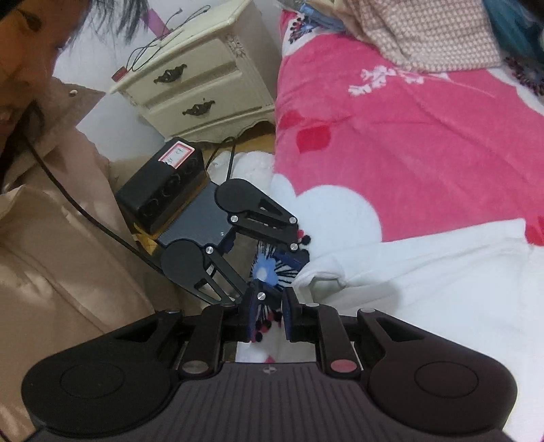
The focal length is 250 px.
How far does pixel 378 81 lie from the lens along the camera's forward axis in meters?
0.29

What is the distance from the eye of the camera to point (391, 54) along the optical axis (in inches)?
11.81

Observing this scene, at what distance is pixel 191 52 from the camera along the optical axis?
596 millimetres

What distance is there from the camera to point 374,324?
0.256 feet

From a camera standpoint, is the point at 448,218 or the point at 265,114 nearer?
the point at 448,218

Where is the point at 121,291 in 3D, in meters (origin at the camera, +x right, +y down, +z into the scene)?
(-0.137, 0.053, 0.201)

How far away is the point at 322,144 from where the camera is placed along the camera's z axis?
29.3 cm

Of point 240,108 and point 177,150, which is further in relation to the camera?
point 240,108

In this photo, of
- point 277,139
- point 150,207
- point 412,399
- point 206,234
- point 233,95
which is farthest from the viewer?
point 233,95

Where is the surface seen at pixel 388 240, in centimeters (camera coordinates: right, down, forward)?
(11.3, 0.6, 22.4)

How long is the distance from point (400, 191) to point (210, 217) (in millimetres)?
193

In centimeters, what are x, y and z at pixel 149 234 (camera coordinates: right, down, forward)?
(-11.2, 0.1, 21.7)

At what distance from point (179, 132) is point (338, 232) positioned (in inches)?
37.69

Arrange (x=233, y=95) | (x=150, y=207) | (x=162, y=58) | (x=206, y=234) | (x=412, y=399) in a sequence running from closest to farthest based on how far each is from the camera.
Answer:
(x=412, y=399) → (x=150, y=207) → (x=206, y=234) → (x=162, y=58) → (x=233, y=95)

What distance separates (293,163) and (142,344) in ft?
0.91

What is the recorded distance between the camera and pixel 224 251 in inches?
9.51

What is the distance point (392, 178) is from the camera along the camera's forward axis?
0.795 feet

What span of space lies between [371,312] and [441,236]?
0.16 m

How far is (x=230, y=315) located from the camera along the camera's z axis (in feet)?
0.31

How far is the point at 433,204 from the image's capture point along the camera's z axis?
0.708 feet

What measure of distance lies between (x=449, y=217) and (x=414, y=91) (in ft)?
0.62

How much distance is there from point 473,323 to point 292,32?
2.043ft
